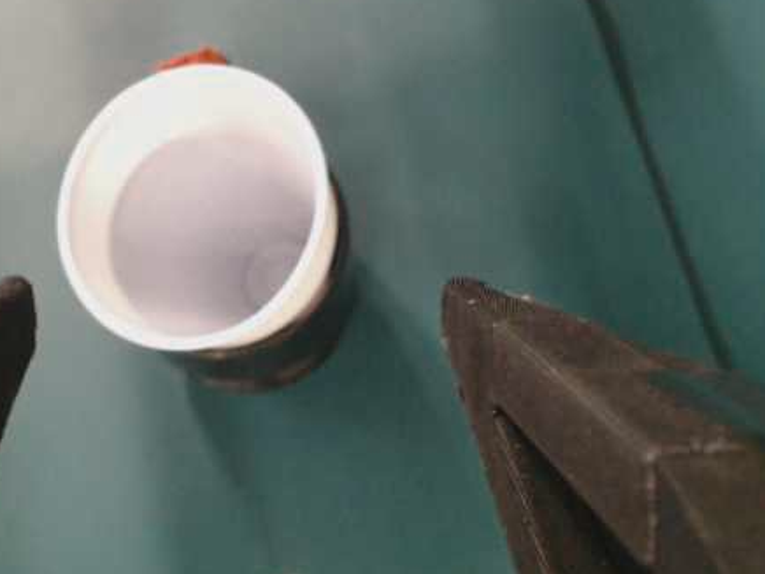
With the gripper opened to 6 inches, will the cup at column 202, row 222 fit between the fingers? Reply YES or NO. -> YES
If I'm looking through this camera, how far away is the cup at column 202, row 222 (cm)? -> Looks like 34.8 centimeters.
